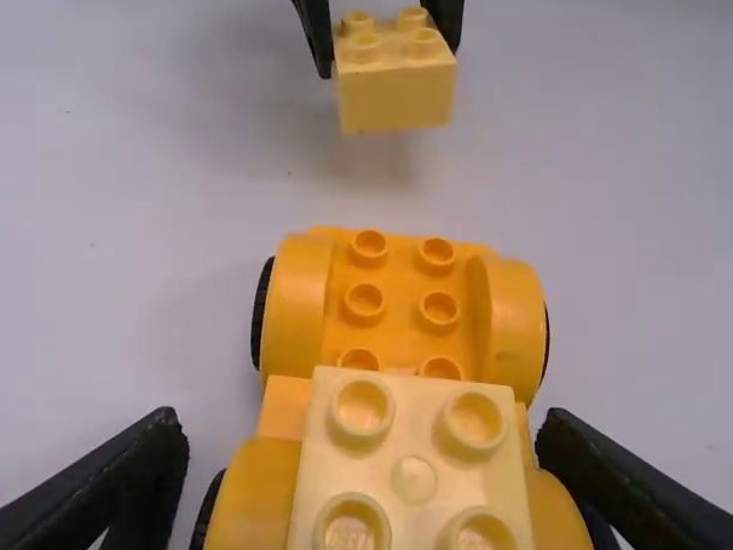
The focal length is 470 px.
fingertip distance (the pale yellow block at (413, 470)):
31 mm
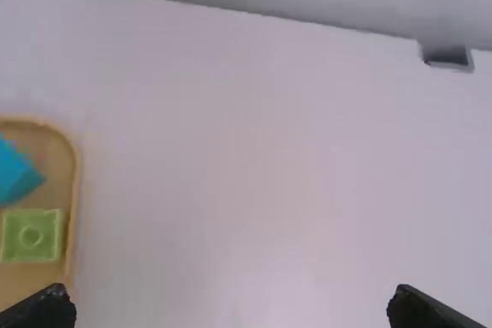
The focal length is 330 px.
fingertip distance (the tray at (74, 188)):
183 mm
